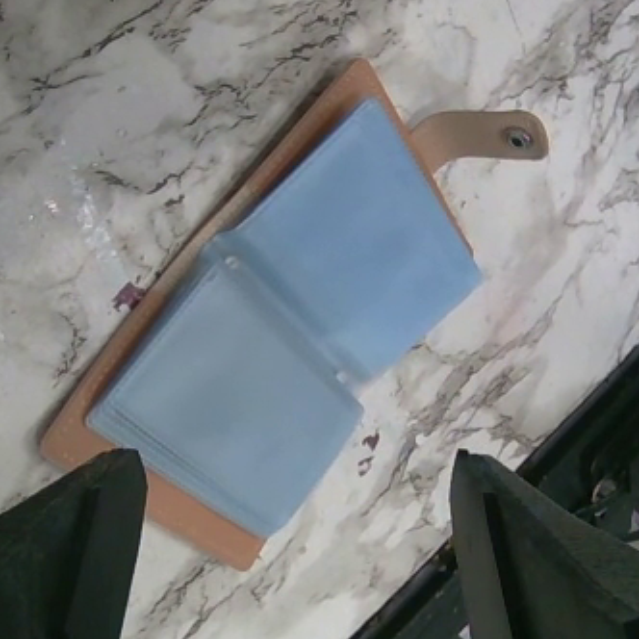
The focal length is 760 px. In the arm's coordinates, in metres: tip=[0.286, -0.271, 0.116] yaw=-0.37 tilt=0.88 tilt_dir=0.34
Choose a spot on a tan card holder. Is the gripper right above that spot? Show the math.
Tan card holder: pixel (512, 135)
Spot straight below the gripper: (70, 354)
Error right in the picture: about 0.147 m
Error up in the picture: about 0.058 m
Picture right, in the arm's axes = (cos(yaw), sin(yaw)) = (cos(-0.37), sin(-0.37)) = (0.932, -0.362)
Picture up, in the arm's axes = (-sin(yaw), cos(yaw)) = (0.362, 0.932)
Move = error right * picture right + error up * picture up = 0.147 * (0.932, -0.362) + 0.058 * (0.362, 0.932) = (0.158, 0.001) m
Goal = tip + move = (0.286, -0.271) + (0.158, 0.001) = (0.444, -0.270) m
Length of the move = sqrt(0.158^2 + 0.001^2) = 0.158 m
Lined up (within 0.02 m)? 0.158 >= 0.02, so no
